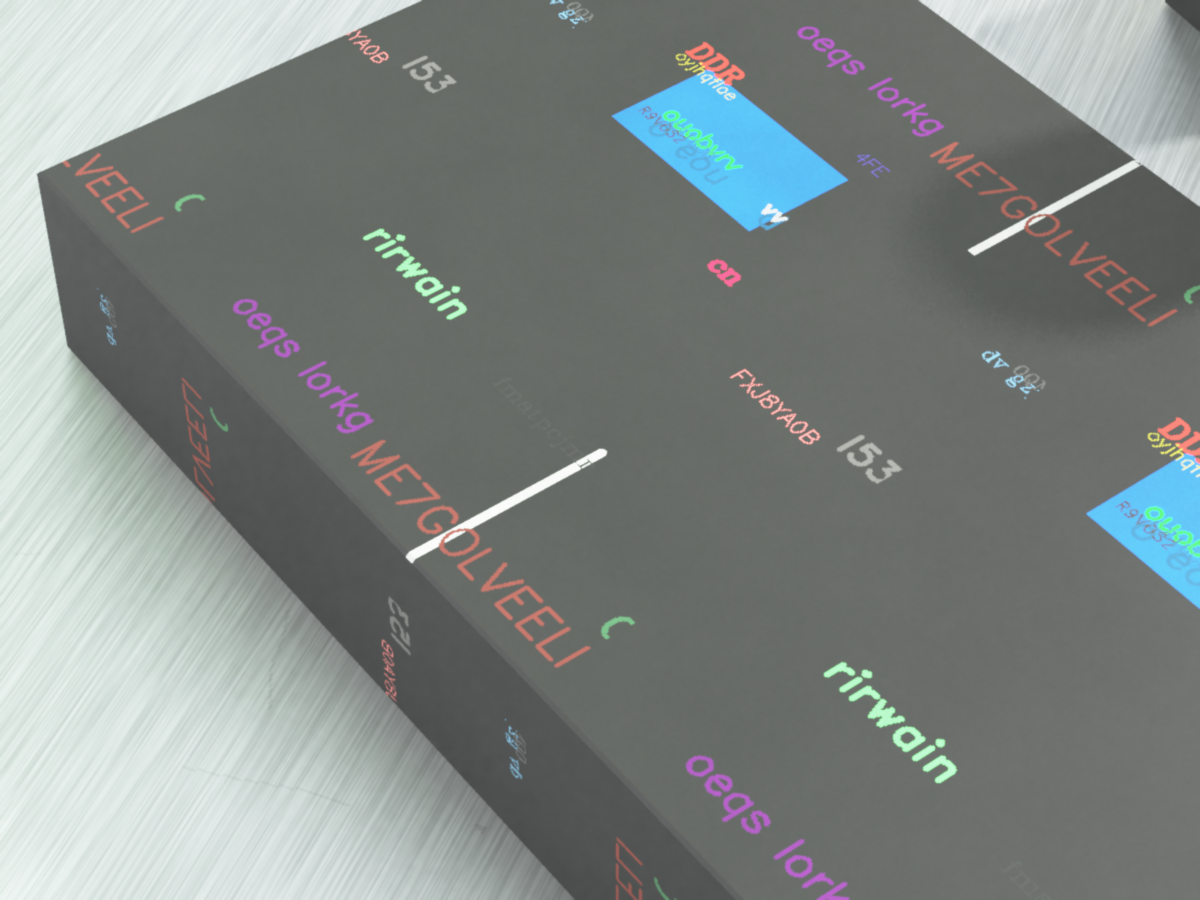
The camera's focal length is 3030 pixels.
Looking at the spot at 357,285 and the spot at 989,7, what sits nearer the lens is the spot at 357,285.
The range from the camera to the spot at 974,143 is 672 millimetres.
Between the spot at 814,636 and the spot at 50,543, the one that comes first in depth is the spot at 814,636.
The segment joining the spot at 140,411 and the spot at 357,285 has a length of 72 millimetres.
